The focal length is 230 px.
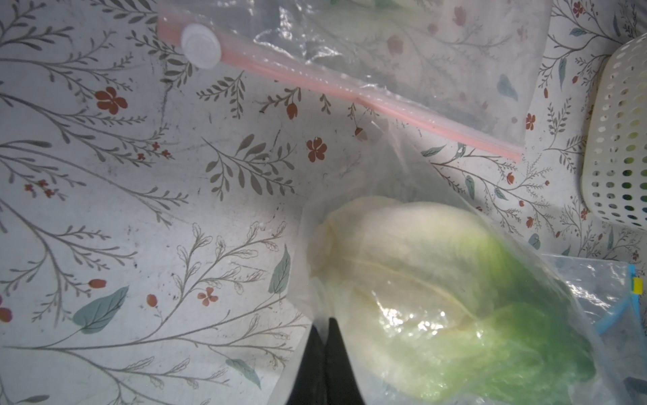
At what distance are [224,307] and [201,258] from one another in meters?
0.04

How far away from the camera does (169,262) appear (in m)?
0.15

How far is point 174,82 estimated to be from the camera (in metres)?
0.14

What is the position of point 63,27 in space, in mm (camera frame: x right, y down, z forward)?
(-144, -90, 125)

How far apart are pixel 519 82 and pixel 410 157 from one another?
0.489 ft

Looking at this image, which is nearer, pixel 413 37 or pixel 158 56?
pixel 158 56

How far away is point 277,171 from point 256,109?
4.2 cm

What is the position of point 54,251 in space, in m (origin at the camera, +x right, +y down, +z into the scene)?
(-0.156, 0.027, 0.131)

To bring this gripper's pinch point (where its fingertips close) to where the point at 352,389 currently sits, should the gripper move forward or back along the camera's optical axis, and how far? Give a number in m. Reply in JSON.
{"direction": "back", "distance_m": 0.034}

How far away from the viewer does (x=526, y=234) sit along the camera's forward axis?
0.25 meters

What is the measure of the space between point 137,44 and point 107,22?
17 mm

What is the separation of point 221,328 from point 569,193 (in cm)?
38.7

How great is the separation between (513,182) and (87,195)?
0.35m

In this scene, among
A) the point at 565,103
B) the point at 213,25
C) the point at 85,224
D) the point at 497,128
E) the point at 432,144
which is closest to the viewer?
the point at 213,25

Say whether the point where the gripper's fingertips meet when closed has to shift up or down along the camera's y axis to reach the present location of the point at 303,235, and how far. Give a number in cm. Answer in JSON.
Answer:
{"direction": "up", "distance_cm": 2.6}

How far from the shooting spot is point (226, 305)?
16.1 cm

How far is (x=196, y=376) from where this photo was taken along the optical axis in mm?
159

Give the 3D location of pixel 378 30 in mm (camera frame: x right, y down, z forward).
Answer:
(44, -127, 179)

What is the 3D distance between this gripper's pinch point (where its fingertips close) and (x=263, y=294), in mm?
87

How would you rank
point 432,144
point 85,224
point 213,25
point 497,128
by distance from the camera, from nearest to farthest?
point 213,25 < point 85,224 < point 432,144 < point 497,128

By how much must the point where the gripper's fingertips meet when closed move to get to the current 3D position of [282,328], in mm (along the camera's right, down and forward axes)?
(-32, 41, 80)

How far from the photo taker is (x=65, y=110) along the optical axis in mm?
128

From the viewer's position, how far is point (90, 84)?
0.13 meters

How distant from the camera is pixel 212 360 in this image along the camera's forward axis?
16.1 centimetres

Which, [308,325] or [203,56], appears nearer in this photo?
[203,56]

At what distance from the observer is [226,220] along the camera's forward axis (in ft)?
0.52

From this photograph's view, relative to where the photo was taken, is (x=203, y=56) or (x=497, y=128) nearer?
(x=203, y=56)
